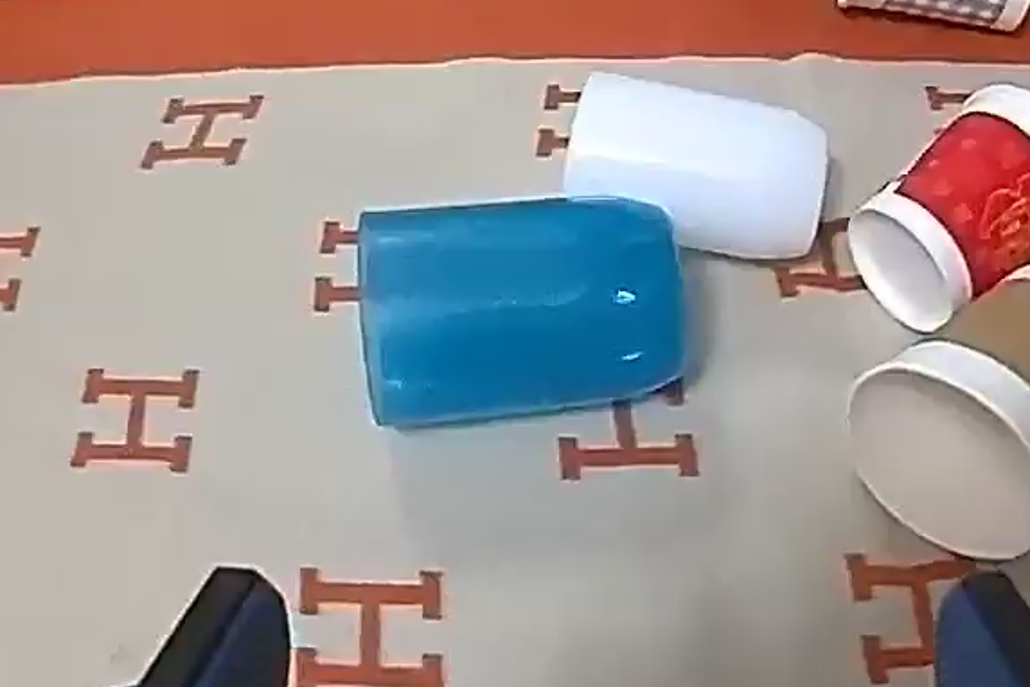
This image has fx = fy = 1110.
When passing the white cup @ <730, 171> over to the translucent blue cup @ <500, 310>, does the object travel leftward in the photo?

yes

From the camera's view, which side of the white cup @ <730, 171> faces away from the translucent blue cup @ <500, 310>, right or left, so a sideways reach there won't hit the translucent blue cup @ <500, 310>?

right

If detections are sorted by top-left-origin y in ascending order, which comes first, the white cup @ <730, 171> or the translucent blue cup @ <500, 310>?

the white cup

